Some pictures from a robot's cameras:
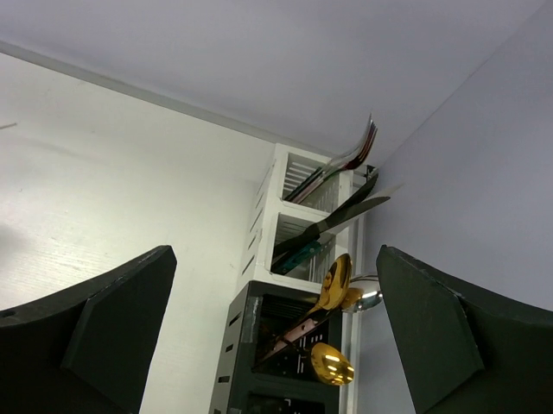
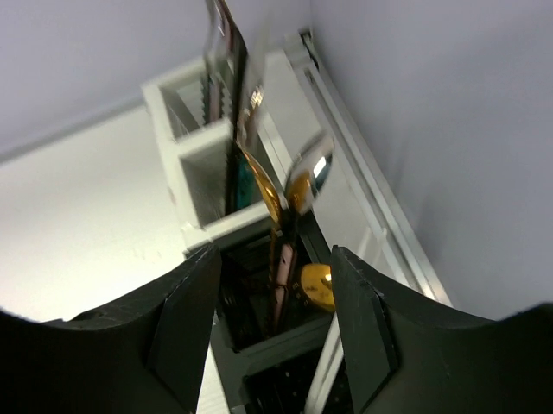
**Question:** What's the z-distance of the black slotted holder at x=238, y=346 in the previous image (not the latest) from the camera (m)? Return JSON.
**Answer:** {"value_m": 0.323}

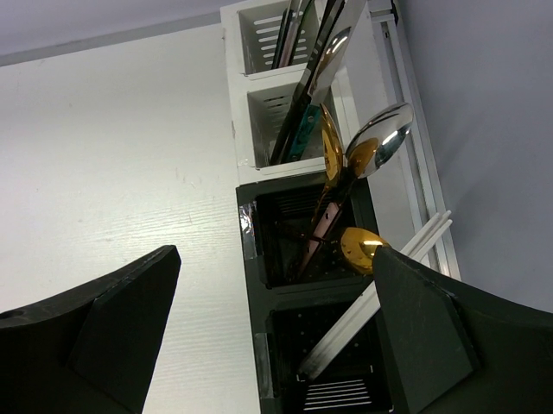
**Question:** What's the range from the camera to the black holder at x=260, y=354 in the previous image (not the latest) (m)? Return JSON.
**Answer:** {"value_m": 0.234}

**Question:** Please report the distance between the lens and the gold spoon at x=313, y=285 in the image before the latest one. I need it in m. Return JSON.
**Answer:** {"value_m": 0.245}

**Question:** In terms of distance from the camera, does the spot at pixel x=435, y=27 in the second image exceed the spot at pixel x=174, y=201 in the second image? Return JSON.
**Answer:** {"value": false}

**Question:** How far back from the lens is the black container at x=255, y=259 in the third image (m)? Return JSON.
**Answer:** {"value_m": 0.266}

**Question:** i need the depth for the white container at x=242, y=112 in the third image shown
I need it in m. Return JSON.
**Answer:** {"value_m": 0.299}

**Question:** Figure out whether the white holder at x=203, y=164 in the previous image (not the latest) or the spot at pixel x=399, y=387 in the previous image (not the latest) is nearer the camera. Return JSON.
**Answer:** {"value": "spot at pixel x=399, y=387 in the previous image (not the latest)"}

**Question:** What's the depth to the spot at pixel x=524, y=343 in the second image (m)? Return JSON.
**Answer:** {"value_m": 0.037}

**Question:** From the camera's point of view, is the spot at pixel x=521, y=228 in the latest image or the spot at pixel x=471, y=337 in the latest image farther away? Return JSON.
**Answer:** {"value": "spot at pixel x=521, y=228 in the latest image"}

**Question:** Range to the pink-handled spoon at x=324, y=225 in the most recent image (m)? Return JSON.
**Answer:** {"value_m": 0.292}

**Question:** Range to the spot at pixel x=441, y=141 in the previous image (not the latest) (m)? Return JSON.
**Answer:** {"value_m": 0.293}

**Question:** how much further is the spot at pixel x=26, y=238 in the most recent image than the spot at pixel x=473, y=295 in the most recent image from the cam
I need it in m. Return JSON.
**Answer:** {"value_m": 0.361}

